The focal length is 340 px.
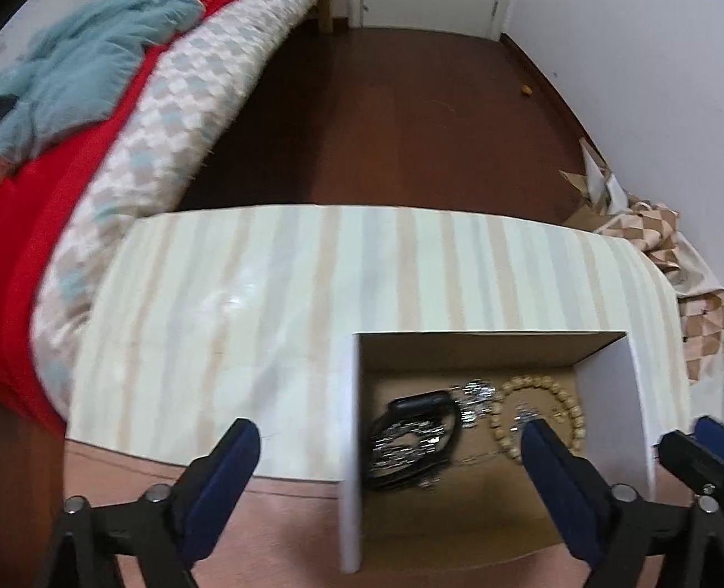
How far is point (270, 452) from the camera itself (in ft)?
0.658

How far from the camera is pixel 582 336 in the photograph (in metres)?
0.169

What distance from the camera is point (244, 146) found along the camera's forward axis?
1.005 meters

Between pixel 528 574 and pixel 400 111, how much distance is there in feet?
4.173

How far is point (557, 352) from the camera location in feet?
0.632

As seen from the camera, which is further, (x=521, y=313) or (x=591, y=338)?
(x=521, y=313)

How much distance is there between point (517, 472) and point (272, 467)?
16.5cm

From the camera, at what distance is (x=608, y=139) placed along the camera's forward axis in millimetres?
870

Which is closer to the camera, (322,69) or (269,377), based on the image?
(269,377)

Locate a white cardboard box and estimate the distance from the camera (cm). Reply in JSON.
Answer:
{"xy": [350, 448], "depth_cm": 13.9}

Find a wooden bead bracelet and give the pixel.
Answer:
[547,398]

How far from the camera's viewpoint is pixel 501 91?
4.019 feet

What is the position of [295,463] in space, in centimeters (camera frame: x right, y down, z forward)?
(-4.4, 10.8, 19.7)

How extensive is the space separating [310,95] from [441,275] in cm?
120.8

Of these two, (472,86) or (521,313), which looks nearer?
(521,313)

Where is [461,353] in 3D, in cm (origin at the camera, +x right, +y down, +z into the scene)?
(5.8, 3.4, 19.0)

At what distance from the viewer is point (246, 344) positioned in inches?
9.25

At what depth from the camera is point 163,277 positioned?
0.263 m

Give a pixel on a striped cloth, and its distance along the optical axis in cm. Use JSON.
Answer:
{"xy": [253, 304], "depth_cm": 25.0}

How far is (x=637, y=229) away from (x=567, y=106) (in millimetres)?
948

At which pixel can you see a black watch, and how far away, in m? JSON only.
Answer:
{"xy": [414, 437], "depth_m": 0.194}
